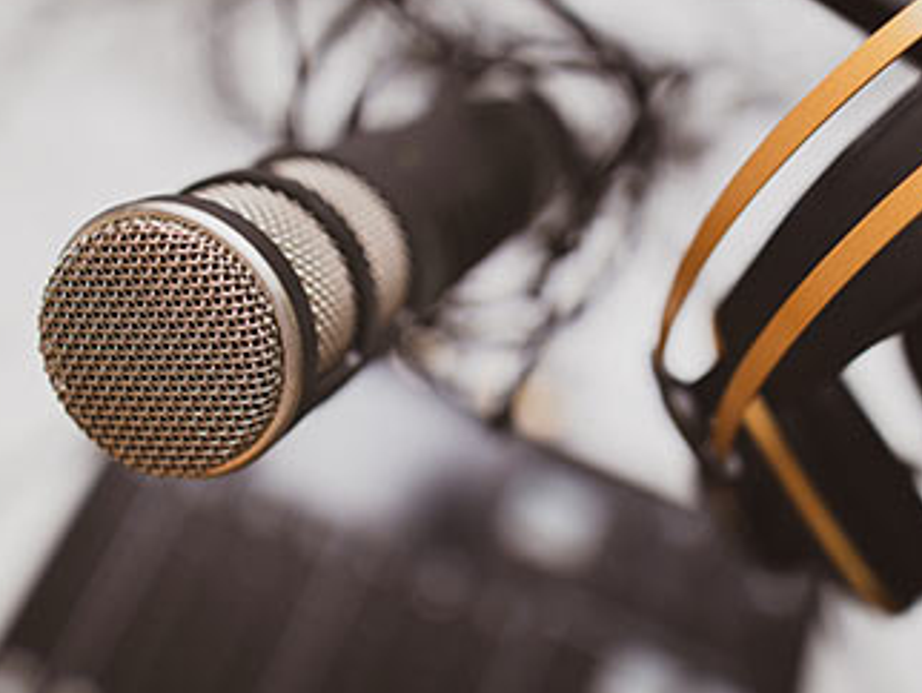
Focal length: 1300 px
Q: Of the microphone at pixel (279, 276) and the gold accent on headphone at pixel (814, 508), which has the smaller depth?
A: microphone
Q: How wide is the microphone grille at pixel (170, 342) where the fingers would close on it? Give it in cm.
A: 5.1
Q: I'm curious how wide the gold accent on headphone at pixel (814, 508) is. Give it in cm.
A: 0.7
